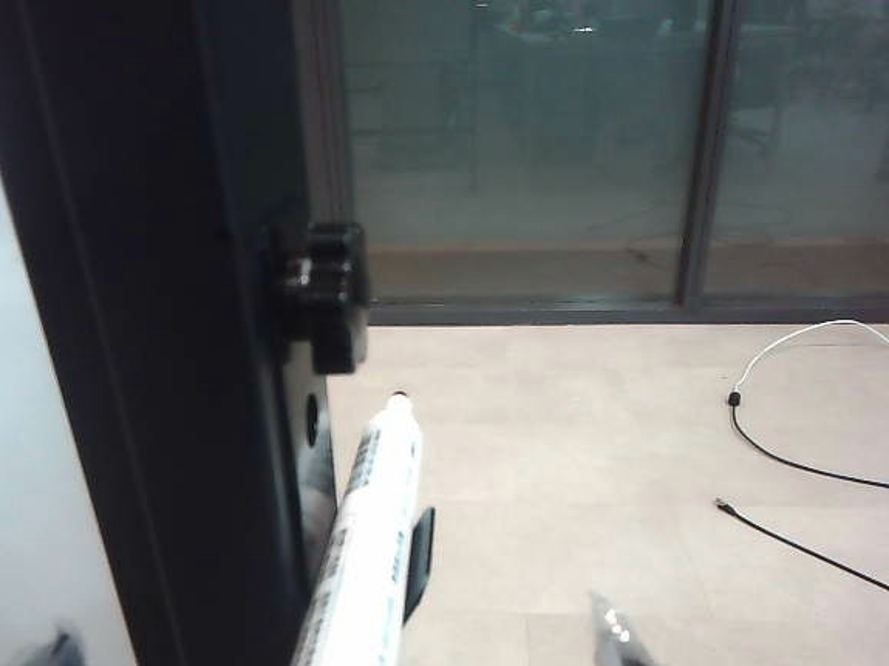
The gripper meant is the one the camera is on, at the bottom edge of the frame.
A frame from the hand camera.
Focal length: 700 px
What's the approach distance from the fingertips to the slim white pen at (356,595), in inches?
approx. 0.5 inches
